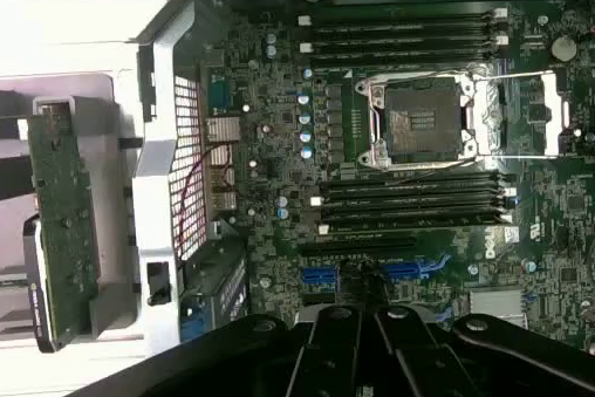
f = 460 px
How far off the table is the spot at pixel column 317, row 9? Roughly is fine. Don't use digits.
two centimetres
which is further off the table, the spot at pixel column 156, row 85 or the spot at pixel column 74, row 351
the spot at pixel column 156, row 85
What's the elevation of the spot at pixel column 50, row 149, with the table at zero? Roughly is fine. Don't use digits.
seven centimetres
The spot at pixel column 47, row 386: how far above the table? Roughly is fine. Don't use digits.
zero centimetres
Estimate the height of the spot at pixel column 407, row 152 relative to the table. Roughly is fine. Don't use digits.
two centimetres
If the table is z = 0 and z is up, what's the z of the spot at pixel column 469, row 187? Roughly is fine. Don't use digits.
two centimetres
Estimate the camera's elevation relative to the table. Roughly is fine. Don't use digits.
thirty-seven centimetres
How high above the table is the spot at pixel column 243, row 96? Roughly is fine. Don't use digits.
two centimetres
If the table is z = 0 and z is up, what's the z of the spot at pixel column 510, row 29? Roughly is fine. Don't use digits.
two centimetres
